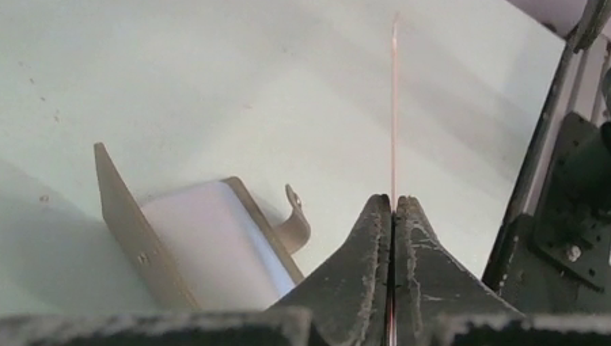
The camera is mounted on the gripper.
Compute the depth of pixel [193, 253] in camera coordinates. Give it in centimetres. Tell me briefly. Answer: Seen from the camera, pixel [193, 253] lies at a depth of 34.2 centimetres.
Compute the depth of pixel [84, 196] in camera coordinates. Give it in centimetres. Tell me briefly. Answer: Seen from the camera, pixel [84, 196] lies at a depth of 35.2 centimetres.
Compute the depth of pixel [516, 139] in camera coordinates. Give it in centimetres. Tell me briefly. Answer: Seen from the camera, pixel [516, 139] lies at a depth of 51.6 centimetres.
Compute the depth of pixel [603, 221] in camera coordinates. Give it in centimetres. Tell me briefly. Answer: Seen from the camera, pixel [603, 221] lies at a depth of 46.8 centimetres.
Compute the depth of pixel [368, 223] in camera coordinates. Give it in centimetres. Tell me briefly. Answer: Seen from the camera, pixel [368, 223] lies at a depth of 12.2 centimetres.
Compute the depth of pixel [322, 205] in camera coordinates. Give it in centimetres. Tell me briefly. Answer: Seen from the camera, pixel [322, 205] lies at a depth of 40.1 centimetres.
